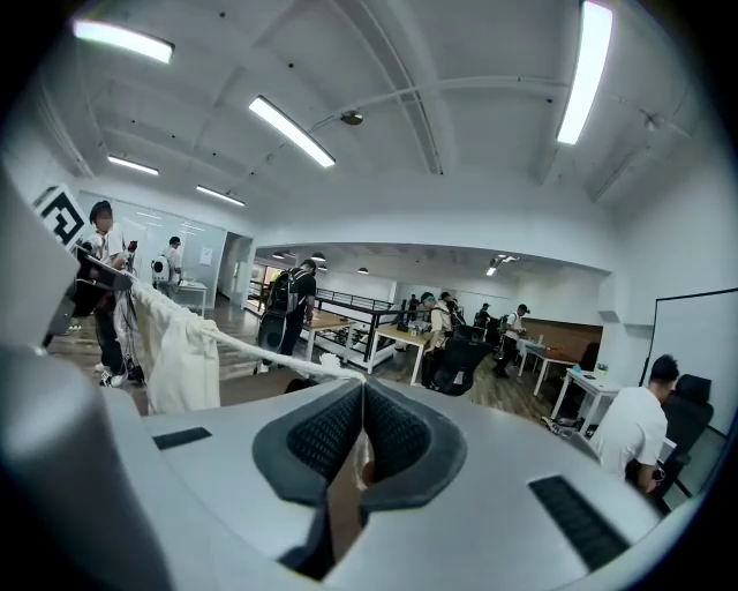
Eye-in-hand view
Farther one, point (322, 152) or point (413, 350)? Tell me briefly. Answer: Of point (322, 152) and point (413, 350), the one sitting further away is point (413, 350).
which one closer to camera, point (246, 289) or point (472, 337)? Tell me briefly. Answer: Of the two, point (246, 289) and point (472, 337), the one nearest the camera is point (472, 337).
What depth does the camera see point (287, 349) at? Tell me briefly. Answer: The distance between the lens and point (287, 349) is 1.88 m.
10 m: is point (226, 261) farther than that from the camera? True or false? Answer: false
